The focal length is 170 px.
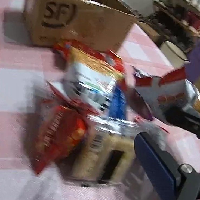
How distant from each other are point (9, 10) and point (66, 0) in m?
0.248

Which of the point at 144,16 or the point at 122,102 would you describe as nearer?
the point at 122,102

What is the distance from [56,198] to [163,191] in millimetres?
155

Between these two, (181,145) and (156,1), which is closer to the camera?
(181,145)

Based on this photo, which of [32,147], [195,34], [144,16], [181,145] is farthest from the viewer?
[144,16]

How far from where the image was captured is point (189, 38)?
2.068 m

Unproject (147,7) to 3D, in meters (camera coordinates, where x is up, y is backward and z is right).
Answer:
(1.712, -2.756, 0.994)

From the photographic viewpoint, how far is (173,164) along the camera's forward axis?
8.5 centimetres

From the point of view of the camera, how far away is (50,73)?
31.4 cm

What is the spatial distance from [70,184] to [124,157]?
0.079m

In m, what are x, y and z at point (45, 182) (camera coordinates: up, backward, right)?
(-0.108, -0.188, -0.064)

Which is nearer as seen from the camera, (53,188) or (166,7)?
(53,188)

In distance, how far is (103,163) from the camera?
19.0 centimetres

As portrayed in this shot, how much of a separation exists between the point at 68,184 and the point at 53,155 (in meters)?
0.054

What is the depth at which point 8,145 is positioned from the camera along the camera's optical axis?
193 millimetres

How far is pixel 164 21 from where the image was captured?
93.27 inches

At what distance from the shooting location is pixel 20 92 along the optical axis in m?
0.256

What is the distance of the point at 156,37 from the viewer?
225.9 centimetres

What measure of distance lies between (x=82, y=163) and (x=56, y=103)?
0.083m

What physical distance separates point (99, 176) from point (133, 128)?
0.072m

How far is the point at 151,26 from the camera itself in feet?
7.896

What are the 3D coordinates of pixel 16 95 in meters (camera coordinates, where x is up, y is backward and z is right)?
(0.007, -0.248, -0.135)

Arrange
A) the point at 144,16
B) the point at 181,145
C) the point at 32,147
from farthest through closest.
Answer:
the point at 144,16, the point at 181,145, the point at 32,147
